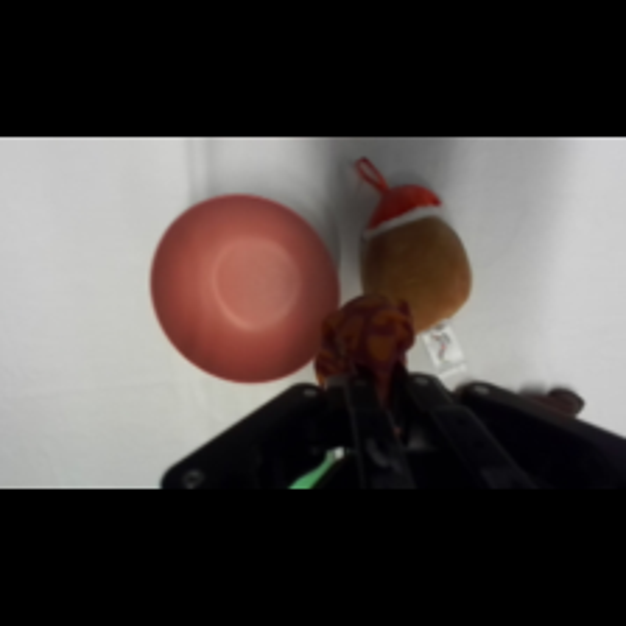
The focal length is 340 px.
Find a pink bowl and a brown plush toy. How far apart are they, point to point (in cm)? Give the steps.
Pink bowl: at (244, 289), depth: about 36.6 cm
Brown plush toy: at (412, 255), depth: about 27.5 cm
Difference across the image: about 15.6 cm
Depth difference = 36.6 - 27.5 = 9.1 cm
Distance = sqrt(difference across the image^2 + depth difference^2) = sqrt(15.6^2 + 9.1^2) = 18.1 cm
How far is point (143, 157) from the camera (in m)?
0.339
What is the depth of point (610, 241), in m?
0.327
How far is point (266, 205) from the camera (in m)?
0.293
